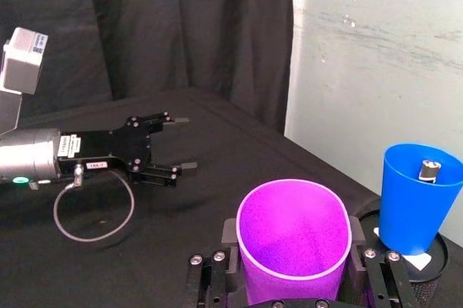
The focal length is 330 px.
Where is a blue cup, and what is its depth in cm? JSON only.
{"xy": [416, 206], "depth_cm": 25.4}
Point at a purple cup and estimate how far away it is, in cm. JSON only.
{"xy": [294, 231], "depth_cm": 17.1}
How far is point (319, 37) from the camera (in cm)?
92.1
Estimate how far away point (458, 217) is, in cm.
73.4
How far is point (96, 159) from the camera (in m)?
0.371
